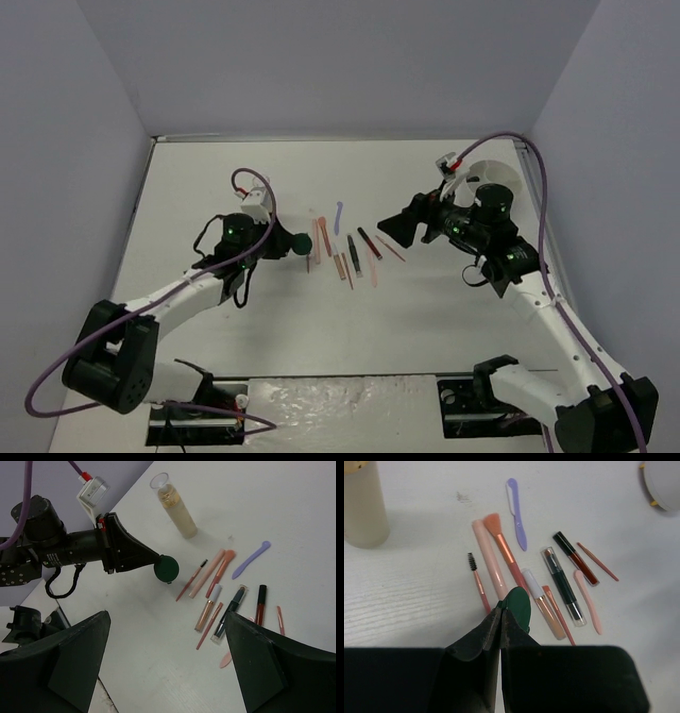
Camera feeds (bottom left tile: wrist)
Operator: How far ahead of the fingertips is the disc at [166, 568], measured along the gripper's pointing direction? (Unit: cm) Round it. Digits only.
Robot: 21
